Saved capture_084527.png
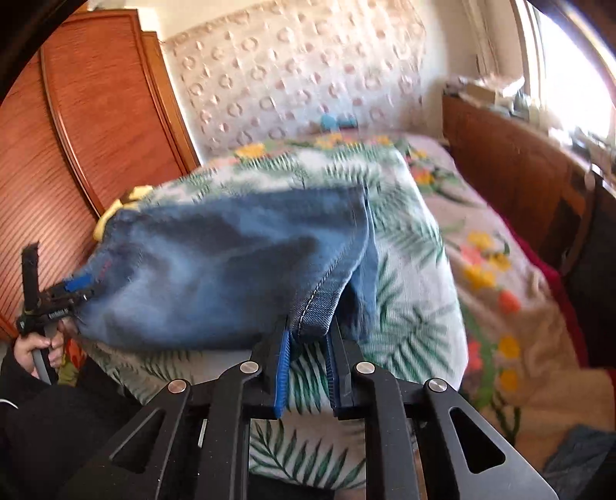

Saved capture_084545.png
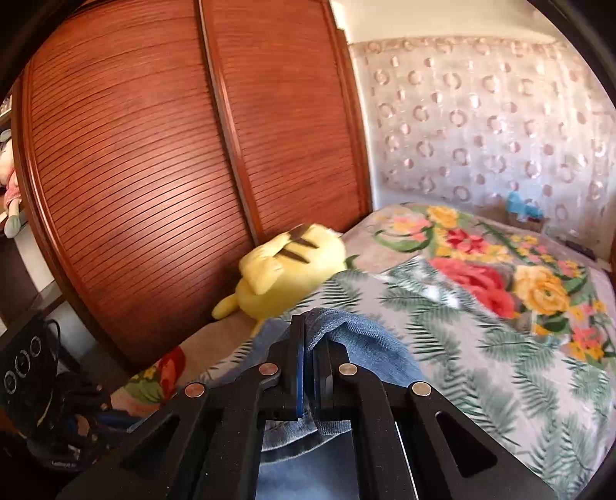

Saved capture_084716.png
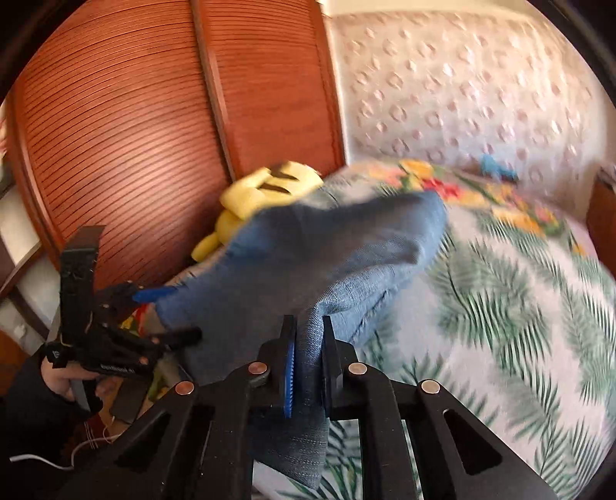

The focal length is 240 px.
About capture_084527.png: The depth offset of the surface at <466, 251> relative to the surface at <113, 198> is -12.8 inches.
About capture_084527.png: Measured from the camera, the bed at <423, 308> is 6.6 inches away.
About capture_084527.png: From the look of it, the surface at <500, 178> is 39.4 inches from the camera.
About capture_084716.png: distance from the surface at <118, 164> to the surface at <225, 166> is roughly 15.6 inches
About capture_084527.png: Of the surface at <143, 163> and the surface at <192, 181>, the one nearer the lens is the surface at <192, 181>.
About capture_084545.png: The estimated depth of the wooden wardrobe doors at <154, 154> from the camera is 20.4 inches.
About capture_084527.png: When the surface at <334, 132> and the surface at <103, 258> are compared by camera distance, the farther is the surface at <334, 132>.
